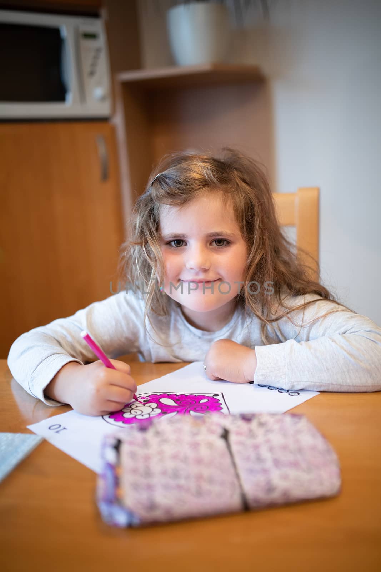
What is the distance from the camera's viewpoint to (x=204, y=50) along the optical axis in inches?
61.7

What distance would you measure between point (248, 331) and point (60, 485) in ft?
1.63

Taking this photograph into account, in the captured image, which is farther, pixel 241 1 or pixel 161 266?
pixel 241 1

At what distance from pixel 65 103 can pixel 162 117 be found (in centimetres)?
54

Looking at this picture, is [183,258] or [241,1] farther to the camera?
[241,1]

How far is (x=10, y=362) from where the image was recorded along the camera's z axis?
2.39ft

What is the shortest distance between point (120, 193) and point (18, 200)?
38 cm

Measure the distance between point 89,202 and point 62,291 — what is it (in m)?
0.35

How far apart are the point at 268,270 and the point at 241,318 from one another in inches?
4.6

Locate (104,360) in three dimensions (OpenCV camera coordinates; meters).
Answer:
(-0.12, 0.10, 0.60)

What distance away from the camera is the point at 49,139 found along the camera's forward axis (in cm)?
155

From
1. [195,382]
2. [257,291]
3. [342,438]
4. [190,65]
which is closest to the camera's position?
[342,438]

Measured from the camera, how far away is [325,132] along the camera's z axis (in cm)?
164

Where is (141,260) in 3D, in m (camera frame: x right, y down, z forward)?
(-0.09, -0.05, 0.85)

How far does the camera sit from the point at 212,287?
0.75 meters

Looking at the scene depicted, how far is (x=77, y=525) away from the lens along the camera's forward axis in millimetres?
370

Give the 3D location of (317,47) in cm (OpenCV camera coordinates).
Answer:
(45, -85, 159)

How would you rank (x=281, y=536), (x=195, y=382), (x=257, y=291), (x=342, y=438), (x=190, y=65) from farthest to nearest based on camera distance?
(x=190, y=65) > (x=257, y=291) > (x=195, y=382) > (x=342, y=438) > (x=281, y=536)

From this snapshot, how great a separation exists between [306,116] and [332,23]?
1.01 feet

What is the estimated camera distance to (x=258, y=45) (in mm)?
1695

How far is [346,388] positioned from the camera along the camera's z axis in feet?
2.01

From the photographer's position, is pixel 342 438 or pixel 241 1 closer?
pixel 342 438

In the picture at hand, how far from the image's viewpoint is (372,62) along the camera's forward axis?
1.51m
